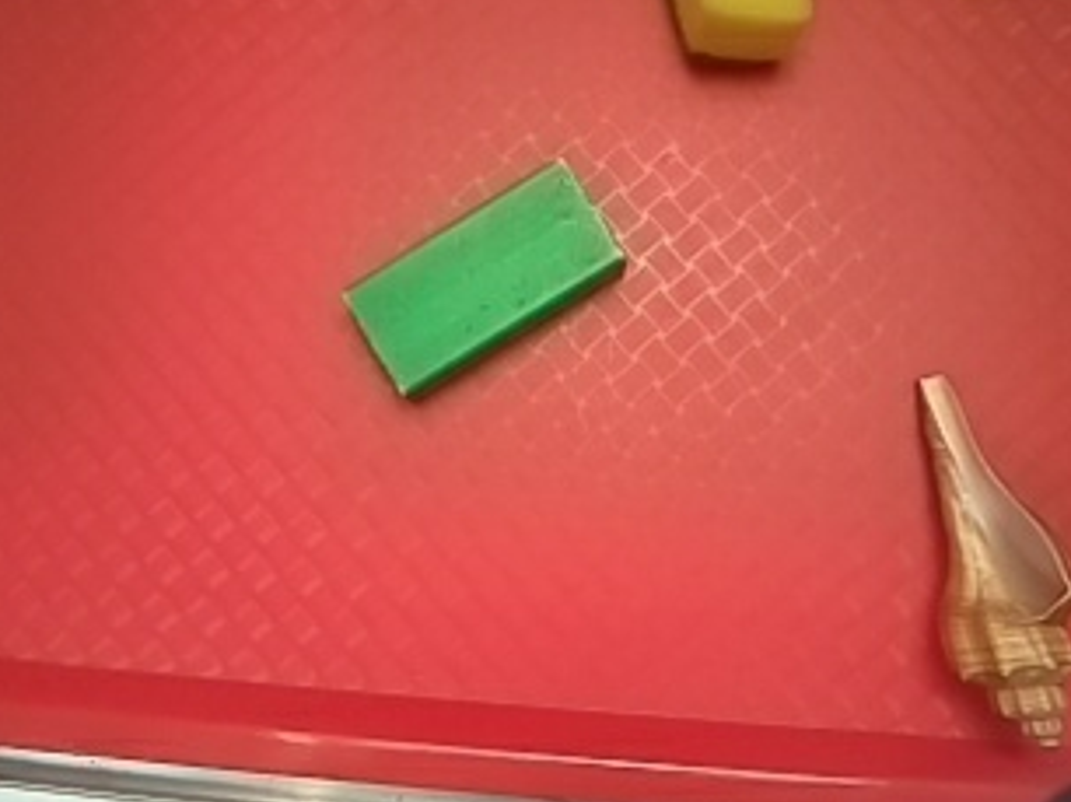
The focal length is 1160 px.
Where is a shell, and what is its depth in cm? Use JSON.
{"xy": [995, 562], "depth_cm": 26.7}
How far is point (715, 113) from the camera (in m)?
0.292
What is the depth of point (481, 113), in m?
0.294
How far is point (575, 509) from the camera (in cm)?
28.6
